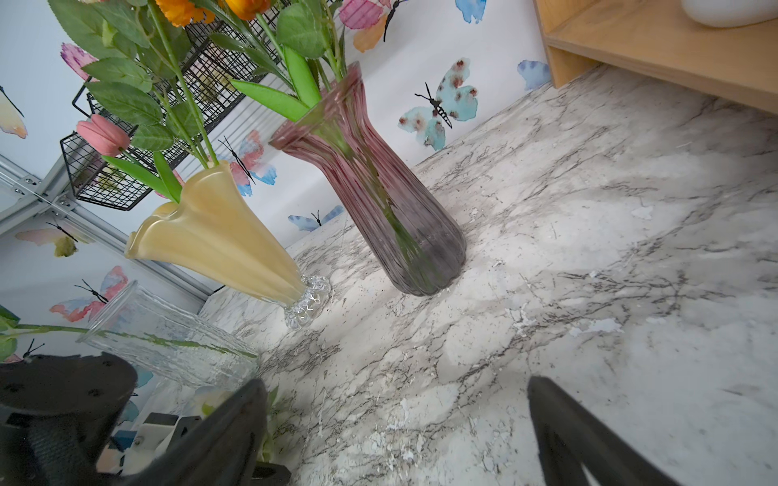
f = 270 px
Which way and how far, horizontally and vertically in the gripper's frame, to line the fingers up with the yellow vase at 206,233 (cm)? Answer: 20.6 left, 3.9 down
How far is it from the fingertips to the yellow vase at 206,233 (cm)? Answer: 29.6
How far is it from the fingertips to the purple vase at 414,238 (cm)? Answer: 18.3
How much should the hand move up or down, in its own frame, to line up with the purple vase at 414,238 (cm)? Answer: 3.0 down
